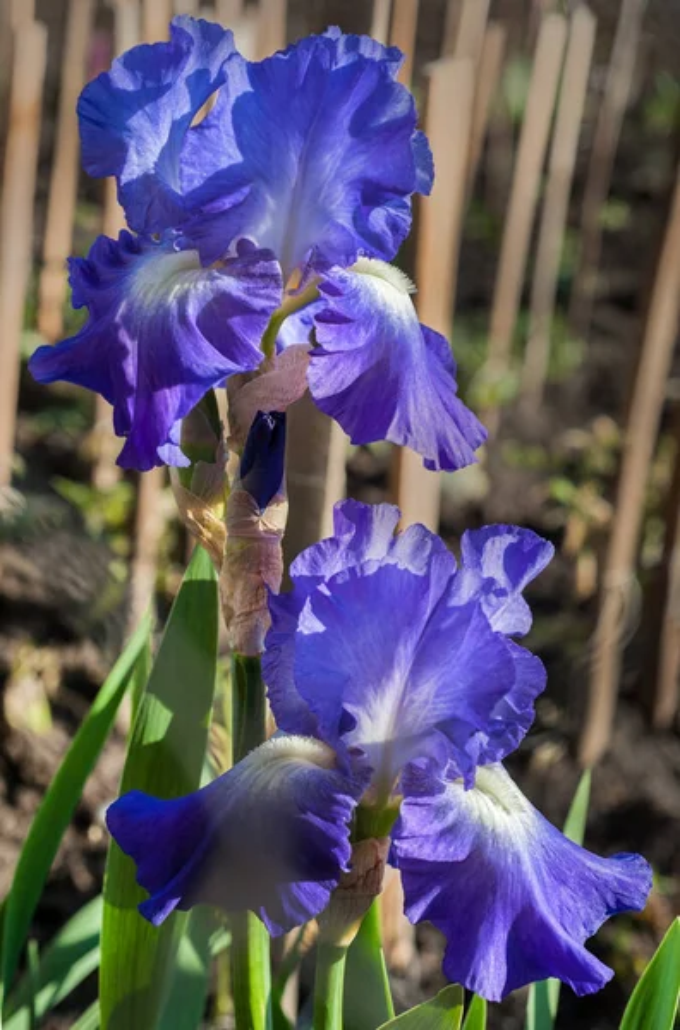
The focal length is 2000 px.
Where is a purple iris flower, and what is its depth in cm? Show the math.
Position in the image: (402, 754)
Edges: (335, 512), (485, 996)
Apparent size = √((485 - 335)² + (996 - 512)²) = 507 px
Real size ≈ 12.3 cm
Depth = focal length · real size / apparent size = 2000 · 12.3 / 507 = 48.5 cm
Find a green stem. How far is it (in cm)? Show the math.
Position in the image: (248, 922)
Edges: (244, 654), (251, 1029)
Apparent size = √((251 - 244)² + (1029 - 654)²) = 375 px
Real size ≈ 9.9 cm
Depth = focal length · real size / apparent size = 2000 · 9.9 / 375 = 52.8 cm
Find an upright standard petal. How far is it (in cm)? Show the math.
Position in the image: (394, 649)
Edges: (294, 567), (514, 745)
Apparent size = √((514 - 294)² + (745 - 567)²) = 283 px
Real size ≈ 6.9 cm
Depth = focal length · real size / apparent size = 2000 · 6.9 / 283 = 48.8 cm
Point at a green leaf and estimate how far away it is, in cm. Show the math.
Position in the image: (368, 977)
Edges: (364, 1029), (376, 900)
Apparent size = √((376 - 364)² + (1029 - 900)²) = 130 px
Real size ≈ 3.7 cm
Depth = focal length · real size / apparent size = 2000 · 3.7 / 130 = 56.9 cm
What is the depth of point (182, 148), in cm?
49.7
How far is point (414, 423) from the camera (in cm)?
48.9
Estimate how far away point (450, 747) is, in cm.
48.7
